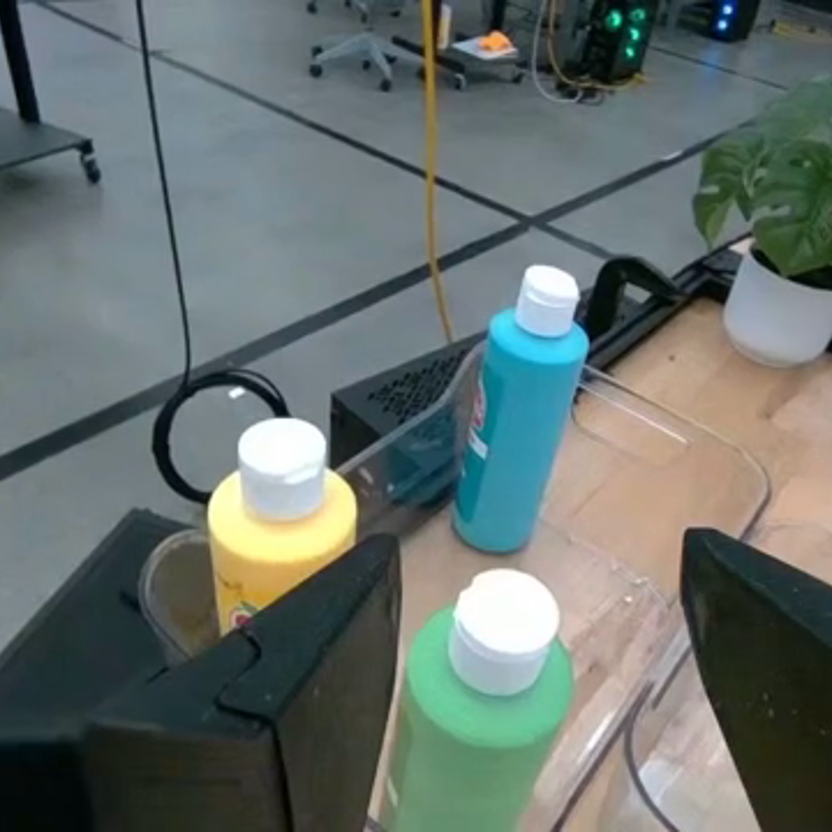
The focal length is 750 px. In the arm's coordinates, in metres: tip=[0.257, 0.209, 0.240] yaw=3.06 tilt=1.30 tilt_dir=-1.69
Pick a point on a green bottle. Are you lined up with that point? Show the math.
Green bottle: at (500, 682)
Spot straight below the gripper: below the picture
Gap right in the picture ~ 0.011 m
Gap up in the picture ~ 0.043 m
Picture right, in the arm's axes = (cos(yaw), sin(yaw)) = (cos(3.06), sin(3.06)) = (-0.997, 0.082)
Picture up, in the arm's axes = (-sin(yaw), cos(yaw)) = (-0.082, -0.997)
Move = gap right * picture right + gap up * picture up = 0.011 * (-0.997, 0.082) + 0.043 * (-0.082, -0.997) = (-0.014, -0.042) m
Target = tip + move = (0.257, 0.209) + (-0.014, -0.042) = (0.243, 0.167) m
Length of the move = sqrt((-0.014)**2 + (-0.042)**2) = 0.044 m
Lined up (within 0.02 m)? 0.044 >= 0.02, so no
